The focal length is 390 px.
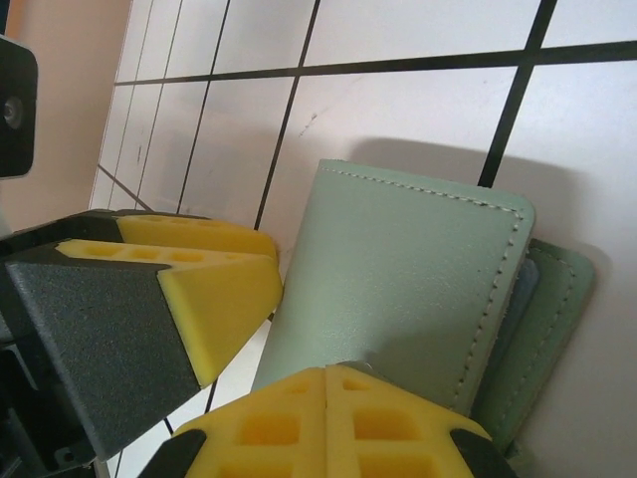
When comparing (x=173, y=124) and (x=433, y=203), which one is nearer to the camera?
(x=433, y=203)

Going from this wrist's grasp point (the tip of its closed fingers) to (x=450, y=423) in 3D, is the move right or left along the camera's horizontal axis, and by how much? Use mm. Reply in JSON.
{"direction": "right", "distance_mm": 20}

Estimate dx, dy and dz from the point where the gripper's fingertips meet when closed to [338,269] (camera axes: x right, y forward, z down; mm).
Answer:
(4, 14, -27)

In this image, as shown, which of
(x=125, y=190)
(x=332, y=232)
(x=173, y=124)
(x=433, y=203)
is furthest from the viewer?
(x=125, y=190)

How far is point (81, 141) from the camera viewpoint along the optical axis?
52.7cm

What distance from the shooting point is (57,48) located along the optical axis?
49.0cm

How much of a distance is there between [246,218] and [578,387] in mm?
145

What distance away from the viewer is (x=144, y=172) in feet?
1.072

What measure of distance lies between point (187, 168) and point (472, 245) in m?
0.214

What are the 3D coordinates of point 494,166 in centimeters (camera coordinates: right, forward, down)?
(4.3, 9.6, -1.9)

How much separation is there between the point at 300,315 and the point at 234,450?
0.060 meters

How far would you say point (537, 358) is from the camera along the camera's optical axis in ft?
0.267

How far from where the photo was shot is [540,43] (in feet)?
0.300

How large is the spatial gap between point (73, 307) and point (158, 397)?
0.107ft

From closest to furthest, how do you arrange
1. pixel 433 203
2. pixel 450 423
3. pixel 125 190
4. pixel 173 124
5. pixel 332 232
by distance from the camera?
pixel 450 423, pixel 433 203, pixel 332 232, pixel 173 124, pixel 125 190

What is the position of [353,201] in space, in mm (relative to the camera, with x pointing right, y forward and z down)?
(10, 106, -11)

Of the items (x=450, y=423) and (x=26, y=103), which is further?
(x=26, y=103)

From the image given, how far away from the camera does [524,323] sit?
0.083 meters

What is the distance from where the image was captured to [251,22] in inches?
8.25

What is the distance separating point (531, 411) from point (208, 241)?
0.394 ft

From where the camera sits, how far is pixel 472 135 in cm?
10.2

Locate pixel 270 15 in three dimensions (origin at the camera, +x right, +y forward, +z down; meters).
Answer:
(-0.024, 0.195, -0.114)

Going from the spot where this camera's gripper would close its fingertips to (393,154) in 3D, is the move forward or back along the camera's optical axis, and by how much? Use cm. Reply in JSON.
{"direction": "forward", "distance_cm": 2.9}

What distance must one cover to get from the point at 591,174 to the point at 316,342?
3.02 inches

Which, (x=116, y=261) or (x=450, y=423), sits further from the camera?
(x=116, y=261)

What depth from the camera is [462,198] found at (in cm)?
8.2

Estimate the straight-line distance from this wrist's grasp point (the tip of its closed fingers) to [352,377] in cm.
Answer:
1.3
